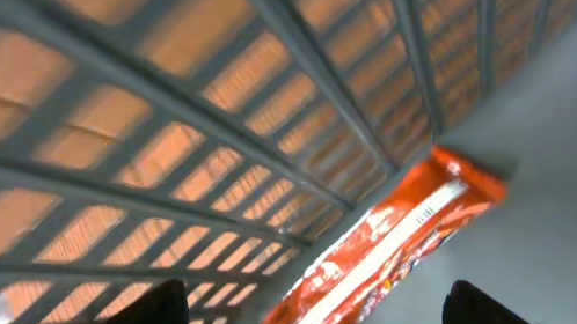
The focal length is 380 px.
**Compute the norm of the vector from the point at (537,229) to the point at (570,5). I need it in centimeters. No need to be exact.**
I'd say 12 centimetres.

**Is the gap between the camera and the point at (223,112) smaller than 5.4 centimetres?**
no

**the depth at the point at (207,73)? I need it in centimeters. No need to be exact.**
I'd say 10 centimetres.

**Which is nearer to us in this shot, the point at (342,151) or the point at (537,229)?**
the point at (342,151)

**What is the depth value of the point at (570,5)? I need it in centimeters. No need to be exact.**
The point at (570,5) sits about 18 centimetres away.

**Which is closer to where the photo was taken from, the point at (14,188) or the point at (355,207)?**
The point at (14,188) is nearer.

